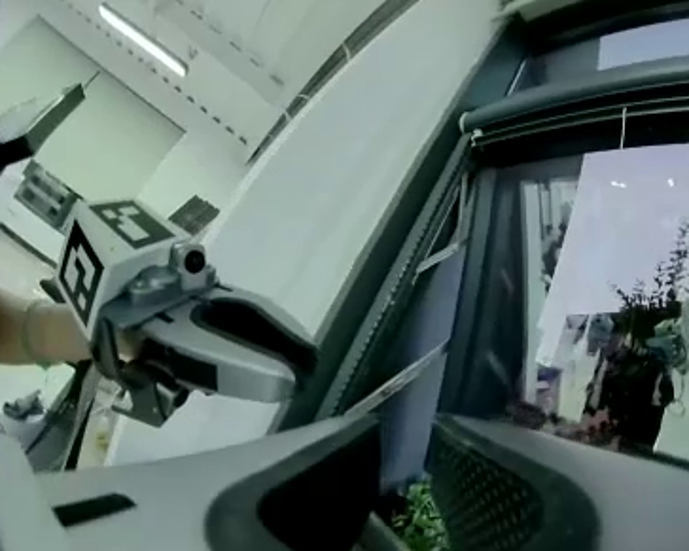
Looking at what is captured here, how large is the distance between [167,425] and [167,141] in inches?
181.35

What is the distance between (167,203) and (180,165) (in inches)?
21.69

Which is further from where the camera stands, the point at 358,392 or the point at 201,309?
the point at 358,392

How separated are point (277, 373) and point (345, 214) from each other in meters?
0.403

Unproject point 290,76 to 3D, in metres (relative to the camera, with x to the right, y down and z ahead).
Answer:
(-0.521, -1.703, 2.216)

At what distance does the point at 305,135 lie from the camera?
1.533 ft

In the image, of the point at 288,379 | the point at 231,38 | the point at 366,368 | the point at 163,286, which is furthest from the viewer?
the point at 231,38

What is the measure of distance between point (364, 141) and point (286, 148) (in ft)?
0.513

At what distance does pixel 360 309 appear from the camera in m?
0.515

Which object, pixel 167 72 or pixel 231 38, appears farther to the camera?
pixel 167 72

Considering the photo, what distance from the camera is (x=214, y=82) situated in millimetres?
2874

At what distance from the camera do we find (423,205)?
1.815 feet

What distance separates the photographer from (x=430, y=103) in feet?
1.936

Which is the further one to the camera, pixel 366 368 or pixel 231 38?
pixel 231 38

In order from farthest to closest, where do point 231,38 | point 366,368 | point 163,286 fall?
point 231,38 → point 366,368 → point 163,286

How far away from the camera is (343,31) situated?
1332mm

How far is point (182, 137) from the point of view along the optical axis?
145.56 inches

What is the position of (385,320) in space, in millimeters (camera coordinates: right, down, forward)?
(69, 79, 488)

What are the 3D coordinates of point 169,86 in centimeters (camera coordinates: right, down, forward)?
(-264.5, -269.3, 353.0)

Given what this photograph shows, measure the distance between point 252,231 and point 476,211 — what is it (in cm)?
46.2

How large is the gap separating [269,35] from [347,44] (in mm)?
891

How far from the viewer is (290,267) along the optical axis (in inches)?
19.19

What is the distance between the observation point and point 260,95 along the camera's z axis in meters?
2.362
